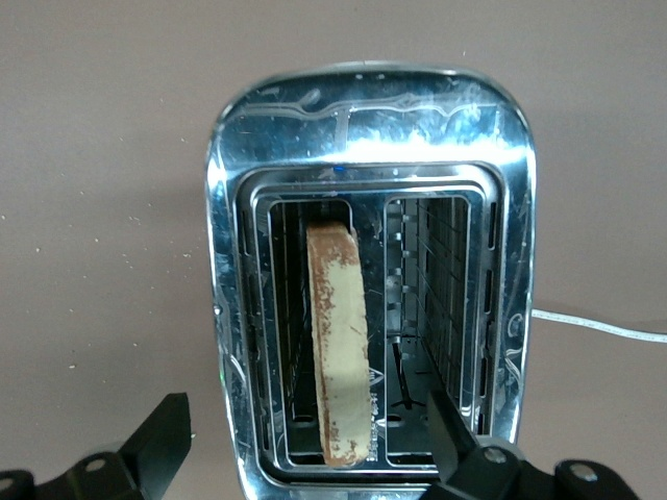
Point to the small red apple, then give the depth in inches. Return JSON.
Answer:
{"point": null, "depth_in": null}
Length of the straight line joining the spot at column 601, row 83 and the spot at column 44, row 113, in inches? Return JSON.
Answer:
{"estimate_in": 18.6}
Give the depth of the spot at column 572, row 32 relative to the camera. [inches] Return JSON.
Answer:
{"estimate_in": 12.5}
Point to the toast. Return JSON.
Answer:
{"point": [339, 333]}
